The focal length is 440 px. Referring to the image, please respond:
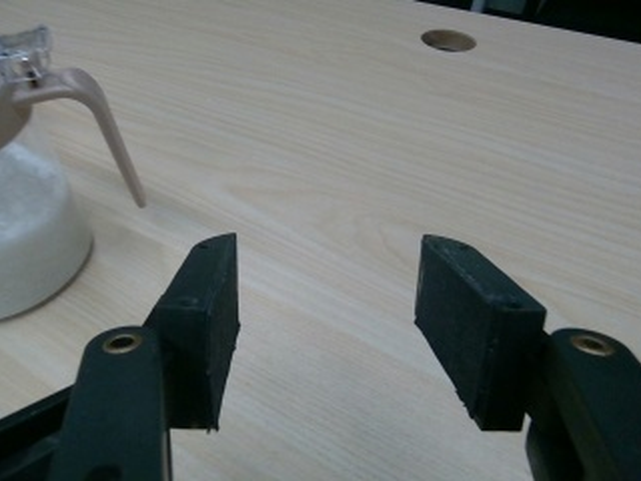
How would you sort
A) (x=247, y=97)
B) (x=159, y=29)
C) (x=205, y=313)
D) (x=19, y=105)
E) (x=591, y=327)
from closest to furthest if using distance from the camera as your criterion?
1. (x=205, y=313)
2. (x=19, y=105)
3. (x=591, y=327)
4. (x=247, y=97)
5. (x=159, y=29)

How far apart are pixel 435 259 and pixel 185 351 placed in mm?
53

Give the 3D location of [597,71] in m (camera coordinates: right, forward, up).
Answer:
(0.231, 0.377, 0.141)

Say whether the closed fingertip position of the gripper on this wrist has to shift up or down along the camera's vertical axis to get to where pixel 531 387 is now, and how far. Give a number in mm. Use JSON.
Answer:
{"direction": "down", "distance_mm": 18}

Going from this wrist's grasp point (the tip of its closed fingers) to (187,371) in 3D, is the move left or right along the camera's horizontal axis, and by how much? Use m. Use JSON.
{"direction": "left", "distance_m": 0.024}

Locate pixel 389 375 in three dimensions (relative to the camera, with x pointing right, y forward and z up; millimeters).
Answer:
(28, 179, -55)

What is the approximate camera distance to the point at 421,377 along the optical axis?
0.179 m

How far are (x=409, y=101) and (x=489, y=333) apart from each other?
0.937 ft

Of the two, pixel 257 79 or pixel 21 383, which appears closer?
pixel 21 383

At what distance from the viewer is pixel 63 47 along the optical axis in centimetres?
37.0

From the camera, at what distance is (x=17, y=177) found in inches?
6.22

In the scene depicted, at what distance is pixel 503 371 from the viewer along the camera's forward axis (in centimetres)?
7.4

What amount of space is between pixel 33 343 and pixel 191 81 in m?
0.234

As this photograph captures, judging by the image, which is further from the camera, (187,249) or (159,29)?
(159,29)

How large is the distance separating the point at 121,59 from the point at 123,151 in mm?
227

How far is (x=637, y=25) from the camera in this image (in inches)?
37.74

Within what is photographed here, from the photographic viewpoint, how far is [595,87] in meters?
0.359

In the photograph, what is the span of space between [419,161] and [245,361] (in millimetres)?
169

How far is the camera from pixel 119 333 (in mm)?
67

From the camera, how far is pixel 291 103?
1.048 feet

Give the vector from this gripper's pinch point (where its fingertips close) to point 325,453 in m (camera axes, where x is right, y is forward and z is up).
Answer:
(0.000, 0.044, -0.070)

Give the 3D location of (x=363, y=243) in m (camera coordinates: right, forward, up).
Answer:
(0.022, 0.228, -0.002)

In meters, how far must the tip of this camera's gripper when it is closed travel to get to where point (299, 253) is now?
0.109

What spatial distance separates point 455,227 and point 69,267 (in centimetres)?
19.6

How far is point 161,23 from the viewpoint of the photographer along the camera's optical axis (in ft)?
1.356

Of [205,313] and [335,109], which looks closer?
[205,313]

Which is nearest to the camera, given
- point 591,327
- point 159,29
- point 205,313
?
point 205,313
